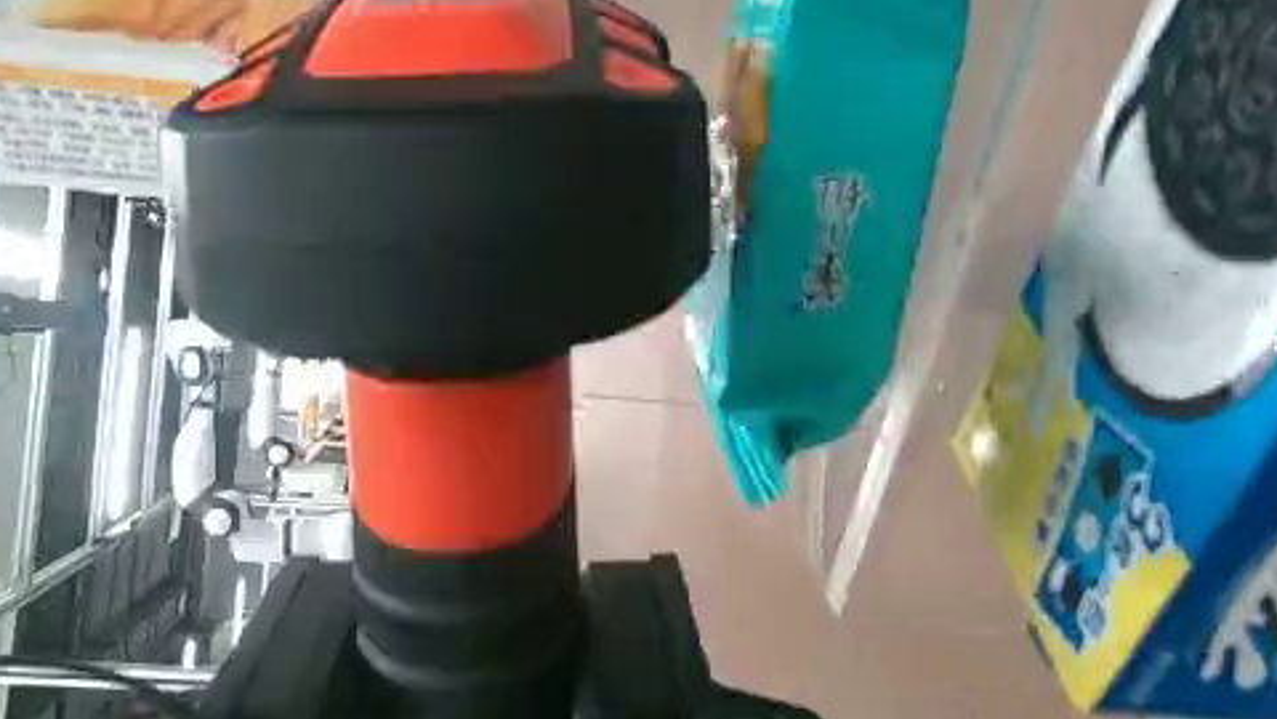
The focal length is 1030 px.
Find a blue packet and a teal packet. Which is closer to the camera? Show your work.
Blue packet: at (1233, 272), depth ~ 12.6 cm
Teal packet: at (839, 155), depth ~ 18.2 cm
Depths: 12.6 < 18.2
Answer: blue packet
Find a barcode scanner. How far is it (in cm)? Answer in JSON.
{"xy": [466, 193], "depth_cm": 8.6}
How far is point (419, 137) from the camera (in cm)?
8.6
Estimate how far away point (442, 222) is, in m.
0.09
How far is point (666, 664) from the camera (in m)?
0.12
